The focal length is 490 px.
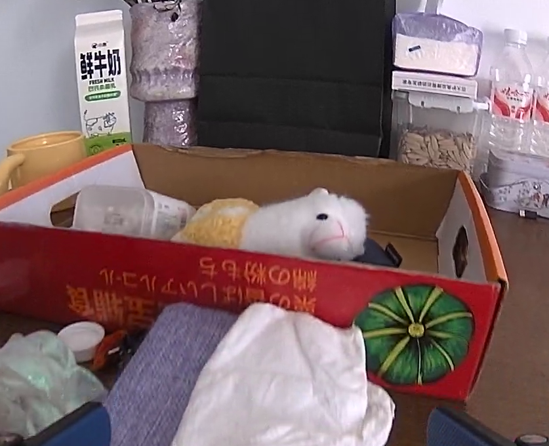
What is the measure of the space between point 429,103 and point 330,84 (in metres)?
0.13

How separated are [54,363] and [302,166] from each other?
30.5cm

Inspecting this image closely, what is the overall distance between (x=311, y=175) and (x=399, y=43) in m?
0.21

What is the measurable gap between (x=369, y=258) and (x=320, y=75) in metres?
0.34

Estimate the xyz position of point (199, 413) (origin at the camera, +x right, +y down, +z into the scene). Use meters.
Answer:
(-0.028, 0.071, 0.171)

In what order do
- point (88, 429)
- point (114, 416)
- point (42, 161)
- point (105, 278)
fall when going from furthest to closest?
point (42, 161) → point (105, 278) → point (114, 416) → point (88, 429)

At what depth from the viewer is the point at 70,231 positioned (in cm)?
25.3

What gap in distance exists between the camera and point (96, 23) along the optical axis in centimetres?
63.0

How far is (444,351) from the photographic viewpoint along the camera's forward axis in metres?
0.22

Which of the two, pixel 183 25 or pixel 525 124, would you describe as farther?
pixel 183 25

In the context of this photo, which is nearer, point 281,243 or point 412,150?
point 281,243

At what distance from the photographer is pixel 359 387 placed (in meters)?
0.19

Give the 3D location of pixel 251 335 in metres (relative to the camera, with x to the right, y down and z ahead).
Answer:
(-0.010, 0.050, 0.213)

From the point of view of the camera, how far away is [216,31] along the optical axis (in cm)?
62.5

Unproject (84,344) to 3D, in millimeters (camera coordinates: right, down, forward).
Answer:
(-108, 67, 255)

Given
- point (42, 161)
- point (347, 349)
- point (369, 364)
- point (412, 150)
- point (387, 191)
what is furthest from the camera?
point (412, 150)

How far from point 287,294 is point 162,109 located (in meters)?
0.53

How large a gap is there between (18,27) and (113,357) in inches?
35.61

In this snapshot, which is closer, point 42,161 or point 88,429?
point 88,429

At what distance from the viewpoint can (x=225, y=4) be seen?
2.004 feet

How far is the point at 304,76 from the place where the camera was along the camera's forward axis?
23.70 inches

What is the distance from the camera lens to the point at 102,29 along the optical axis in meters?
0.63

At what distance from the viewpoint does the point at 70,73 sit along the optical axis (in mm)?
854
